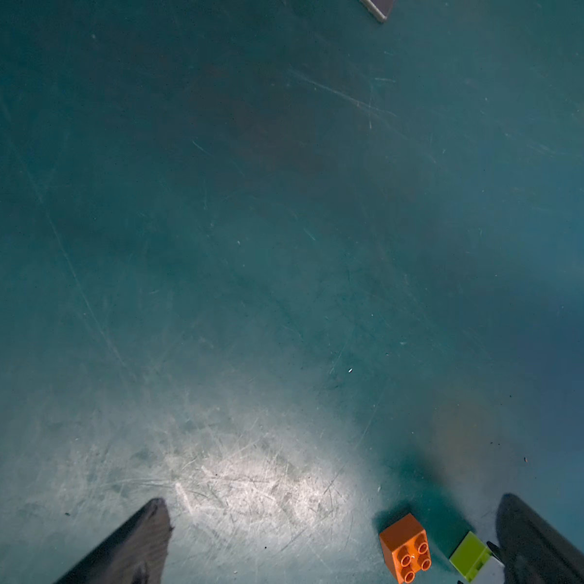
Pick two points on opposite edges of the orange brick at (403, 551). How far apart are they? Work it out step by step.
Actual span: about 3.6 cm
Endpoints: (386, 563), (426, 537)
Span in pixels = sqrt((426 - 386)^2 + (563 - 537)^2) = 48 px
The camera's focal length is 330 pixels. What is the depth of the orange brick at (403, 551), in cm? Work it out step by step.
Distance = focal length * actual span / span in pixels = 330 * 3.6 / 48 = 24.8 cm
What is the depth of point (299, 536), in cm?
22.9
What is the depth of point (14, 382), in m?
0.153
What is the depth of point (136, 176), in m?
0.160
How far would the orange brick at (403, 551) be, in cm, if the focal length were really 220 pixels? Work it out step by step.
Distance = focal length * actual span / span in pixels = 220 * 3.6 / 48 = 16.5 cm
